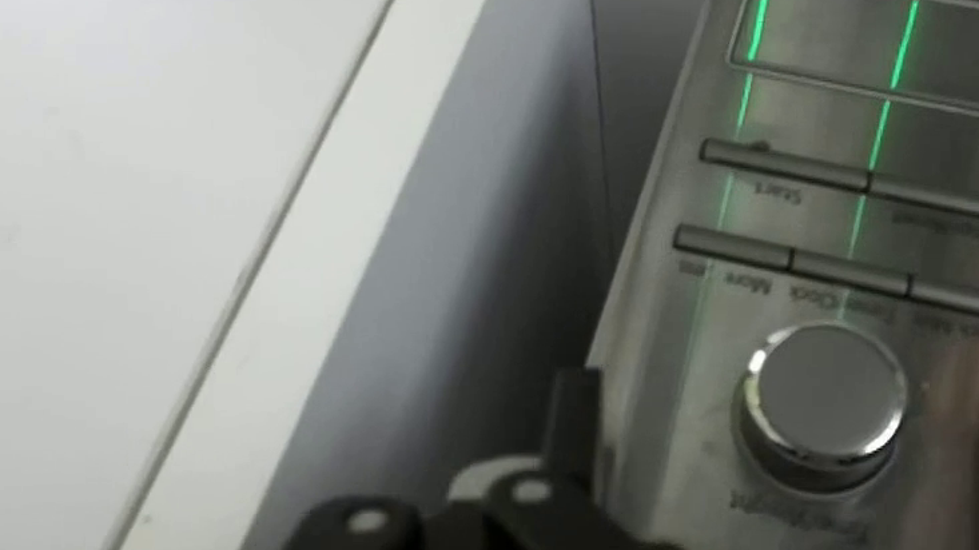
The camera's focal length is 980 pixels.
<question>How broad is the round silver knob at (824, 393)?</question>
<answer>0.027 m</answer>
